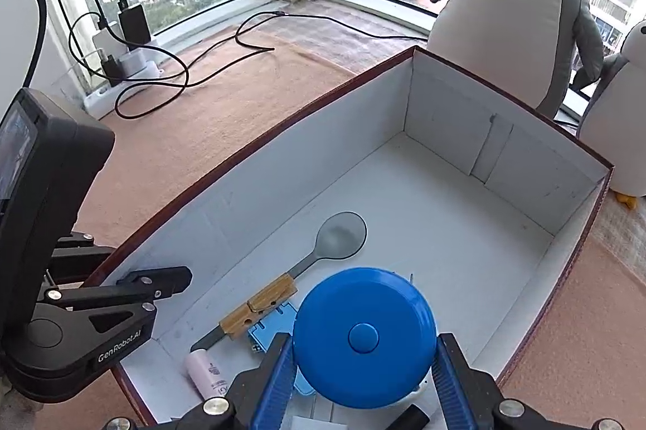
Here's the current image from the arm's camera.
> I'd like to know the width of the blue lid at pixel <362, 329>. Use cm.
4.8 centimeters
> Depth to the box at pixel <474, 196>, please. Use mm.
307 millimeters
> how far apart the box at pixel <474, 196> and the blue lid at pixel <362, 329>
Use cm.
23.4 centimeters
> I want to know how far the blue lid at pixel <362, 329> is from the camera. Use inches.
4.4 inches
